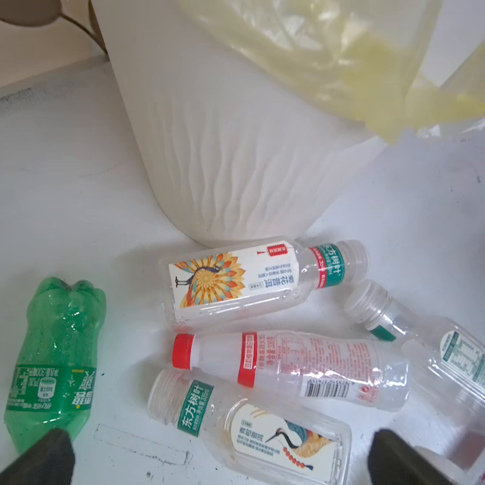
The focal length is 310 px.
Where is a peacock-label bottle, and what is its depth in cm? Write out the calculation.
Location: (273, 440)
Edges: (151, 393), (347, 468)
Size in pixels = √((347 - 151)² + (468 - 393)²) = 210 px
Physical size ≈ 15.8 cm
Distance from the camera = focal length · physical size / size in pixels = 310 · 15.8 / 210 = 23.3 cm
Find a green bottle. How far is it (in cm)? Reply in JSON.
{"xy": [54, 373], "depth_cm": 23.2}
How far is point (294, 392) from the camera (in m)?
0.257
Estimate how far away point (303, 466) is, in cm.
22.2
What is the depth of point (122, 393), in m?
0.286
